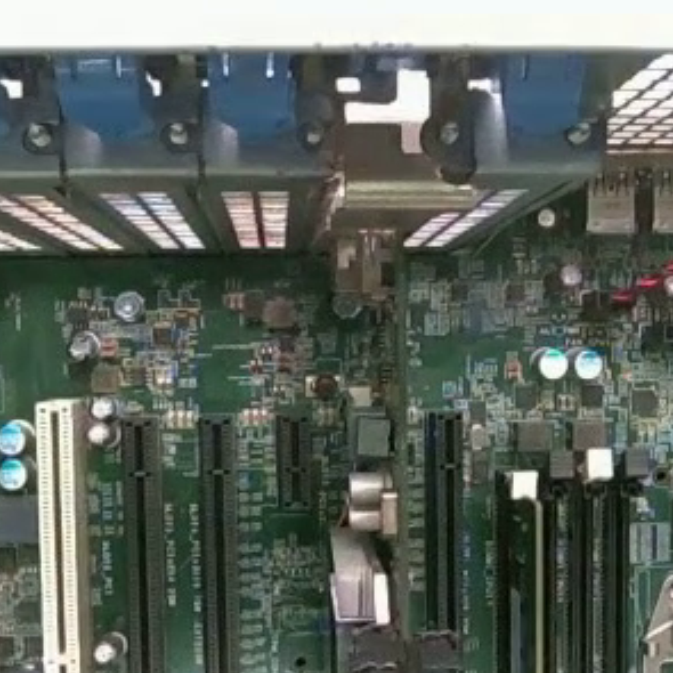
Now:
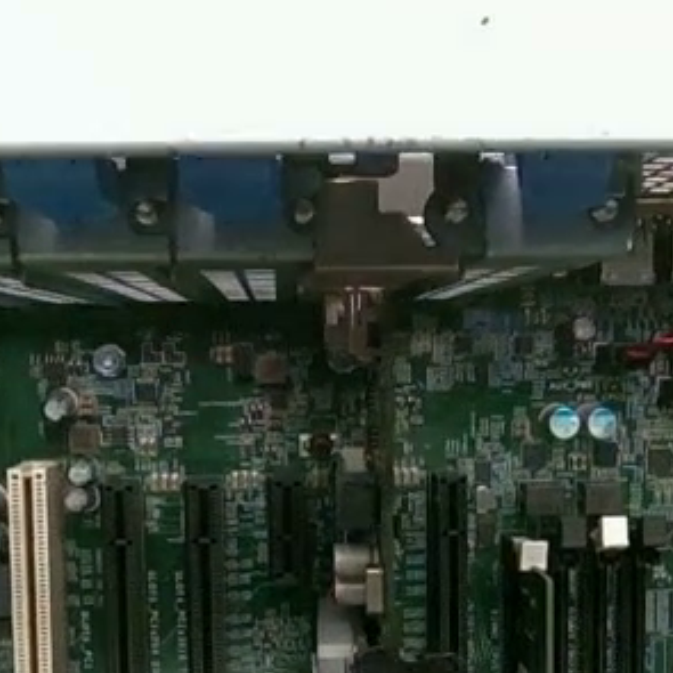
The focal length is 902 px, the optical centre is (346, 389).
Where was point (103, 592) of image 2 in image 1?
[123, 522]
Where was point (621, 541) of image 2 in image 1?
[606, 473]
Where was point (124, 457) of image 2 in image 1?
[142, 396]
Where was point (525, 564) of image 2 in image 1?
[517, 493]
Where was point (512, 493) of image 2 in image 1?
[504, 432]
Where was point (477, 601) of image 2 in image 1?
[473, 532]
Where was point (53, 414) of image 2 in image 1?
[78, 354]
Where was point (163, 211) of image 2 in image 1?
[193, 131]
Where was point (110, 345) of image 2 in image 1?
[130, 292]
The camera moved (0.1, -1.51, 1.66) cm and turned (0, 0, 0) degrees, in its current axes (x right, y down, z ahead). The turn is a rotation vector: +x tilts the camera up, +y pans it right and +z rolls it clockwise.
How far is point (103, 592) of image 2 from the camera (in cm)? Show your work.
Match in image 1: (123, 522)
Lens distortion: small
Without the rotation = (123, 522) rotated by (0, 0, 0) degrees = (123, 522)
Shift in y = 522 − 592 = -70 px
Pixels from centre = 522 − 389 = 133 px
Depth = (focal length × move down − pixels from centre × move ahead) ÷ shift = (902 × (-1.51) − 133 × 1.66) ÷ (-70) = (-1362.02 − 220.78) ÷ (-70) = -1582.8 ÷ (-70) = 22.6 cm
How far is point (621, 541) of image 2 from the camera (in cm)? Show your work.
Match in image 1: (606, 473)
Lens distortion: small
Without the rotation = (606, 473) rotated by (0, 0, 0) degrees = (606, 473)
Shift in y = 473 − 541 = -68 px
Pixels from centre = 473 − 389 = 84 px
Depth = (focal length × move down − pixels from centre × move ahead) ÷ shift = (902 × (-1.51) − 84 × 1.66) ÷ (-68) = (-1362.02 − 139.44) ÷ (-68) = -1501.46 ÷ (-68) = 22.1 cm
